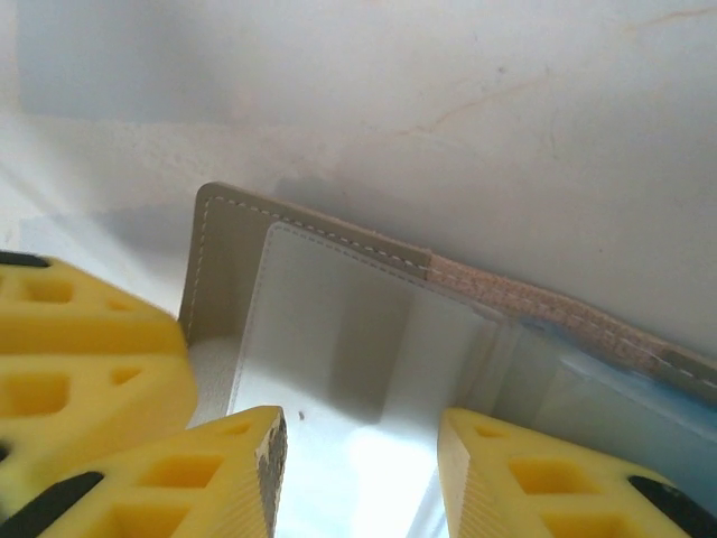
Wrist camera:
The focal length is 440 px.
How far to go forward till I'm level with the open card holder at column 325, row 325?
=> Approx. 1.9 cm.
